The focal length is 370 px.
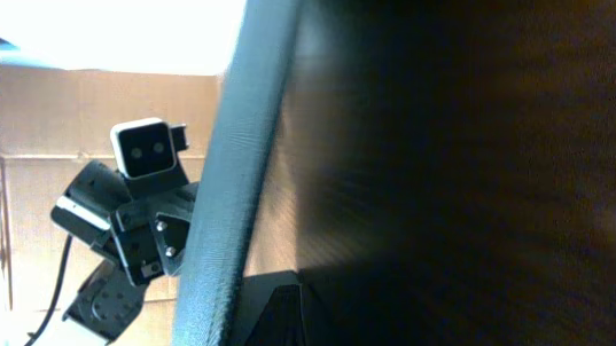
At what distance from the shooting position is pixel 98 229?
348mm

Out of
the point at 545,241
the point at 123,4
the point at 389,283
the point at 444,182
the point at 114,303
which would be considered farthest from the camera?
the point at 123,4

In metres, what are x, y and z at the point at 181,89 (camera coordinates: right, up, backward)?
(-0.324, 0.213, -0.942)

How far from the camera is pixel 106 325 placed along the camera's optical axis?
1.186 ft

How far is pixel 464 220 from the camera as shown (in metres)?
0.090

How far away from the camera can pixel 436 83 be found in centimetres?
9.6

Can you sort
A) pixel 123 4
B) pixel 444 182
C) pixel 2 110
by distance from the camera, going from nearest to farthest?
pixel 444 182 → pixel 123 4 → pixel 2 110

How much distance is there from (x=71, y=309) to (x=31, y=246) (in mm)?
693

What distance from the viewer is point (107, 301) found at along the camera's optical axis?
357 mm

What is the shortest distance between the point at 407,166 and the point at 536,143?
0.149 feet

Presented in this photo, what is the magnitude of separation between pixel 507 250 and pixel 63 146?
102.6cm

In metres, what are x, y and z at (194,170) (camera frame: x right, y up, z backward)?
(-0.299, 0.007, -0.967)

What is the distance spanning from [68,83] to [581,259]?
1.047m

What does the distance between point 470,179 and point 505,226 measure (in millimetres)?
13

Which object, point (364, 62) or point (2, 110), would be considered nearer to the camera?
point (364, 62)

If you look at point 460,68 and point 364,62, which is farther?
point 364,62

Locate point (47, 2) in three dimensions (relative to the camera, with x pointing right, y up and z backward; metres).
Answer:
(-0.323, 0.211, -0.446)

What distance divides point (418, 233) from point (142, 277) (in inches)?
10.16

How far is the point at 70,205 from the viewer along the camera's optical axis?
33.8 centimetres

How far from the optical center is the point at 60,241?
896mm

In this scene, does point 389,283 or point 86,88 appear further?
point 86,88

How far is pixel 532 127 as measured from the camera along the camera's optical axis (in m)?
0.069

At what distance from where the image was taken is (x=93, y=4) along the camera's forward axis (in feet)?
1.518
